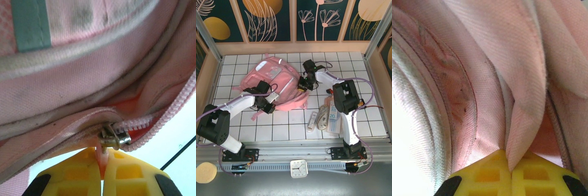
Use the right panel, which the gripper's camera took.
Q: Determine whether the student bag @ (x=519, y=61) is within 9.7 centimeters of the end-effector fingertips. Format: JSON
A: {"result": true}
